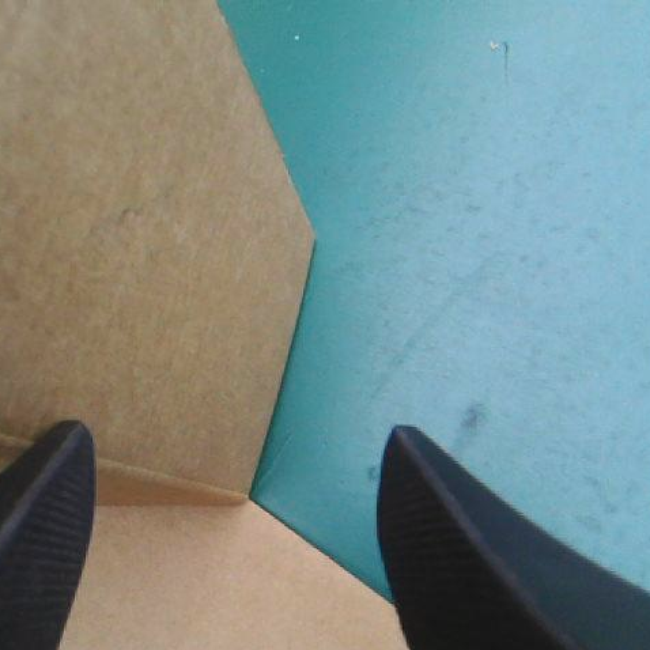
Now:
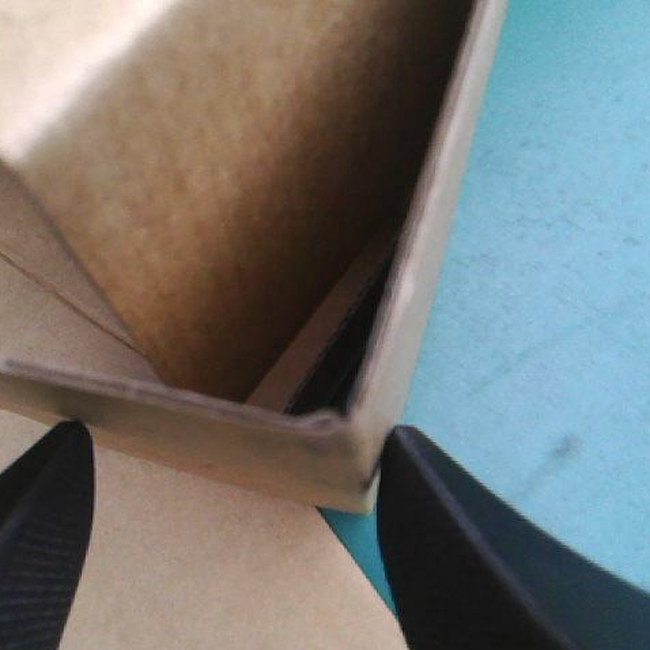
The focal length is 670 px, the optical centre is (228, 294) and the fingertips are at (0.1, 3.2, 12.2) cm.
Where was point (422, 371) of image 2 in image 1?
[325, 389]
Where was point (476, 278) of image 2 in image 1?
[348, 286]
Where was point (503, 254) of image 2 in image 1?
[365, 258]
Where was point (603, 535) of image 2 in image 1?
[531, 487]
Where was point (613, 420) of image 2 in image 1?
[507, 377]
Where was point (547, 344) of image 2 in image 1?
[427, 326]
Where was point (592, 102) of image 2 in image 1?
[401, 97]
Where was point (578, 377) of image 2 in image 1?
[464, 347]
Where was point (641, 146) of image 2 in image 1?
[454, 121]
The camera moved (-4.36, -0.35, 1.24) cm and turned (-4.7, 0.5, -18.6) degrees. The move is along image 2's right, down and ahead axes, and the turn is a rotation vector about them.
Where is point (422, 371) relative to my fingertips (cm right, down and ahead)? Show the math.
In image 1: (325, 389)
Lens distortion: small
Without the rotation = (325, 389) rotated by (4.7, -0.5, 18.6) degrees = (292, 359)
Disparity in x = 292 - 422 = -130 px
Pixels from centre = 292 - 228 = 64 px
Depth = (focal length * move right - pixels from centre * move ahead) / disparity = (670 * (-4.36) - 64 * 1.24) / (-130) = (-2921.2 - 79.36) / (-130) = -3000.56 / (-130) = 23.1 cm
Right of the camera = (x - centre x) * depth / focal length = (422 - 228) * 23.1 / 670 = 6.7 cm
Down from the camera = (y - centre y) * depth / focal length = (371 - 294) * 23.1 / 670 = 2.7 cm
From the fingertips = (right, down, depth) - fingertips = (6.7, 2.7, 23.1) - (0.1, 3.2, 12.2) = (6.6, -0.5, 10.9) cm
If I closed now, would that point be between the fingertips? no
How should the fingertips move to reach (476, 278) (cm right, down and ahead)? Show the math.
In image 1: (348, 286)
Lens distortion: small
Without the rotation = (348, 286) rotated by (4.7, -0.5, 18.6) degrees = (347, 270)
Disparity in x = 347 - 476 = -129 px
Pixels from centre = 347 - 228 = 119 px
Depth = (focal length * move right - pixels from centre * move ahead) / disparity = (670 * (-4.36) - 119 * 1.24) / (-129) = (-2921.2 - 147.56) / (-129) = -3068.76 / (-129) = 23.8 cm
Right of the camera = (x - centre x) * depth / focal length = (476 - 228) * 23.8 / 670 = 8.8 cm
Down from the camera = (y - centre y) * depth / focal length = (278 - 294) * 23.8 / 670 = -0.6 cm
From the fingertips = (right, down, depth) - fingertips = (8.8, -0.6, 23.8) - (0.1, 3.2, 12.2) = (8.7, -3.8, 11.6) cm
If I closed now, would that point be between the fingertips? no
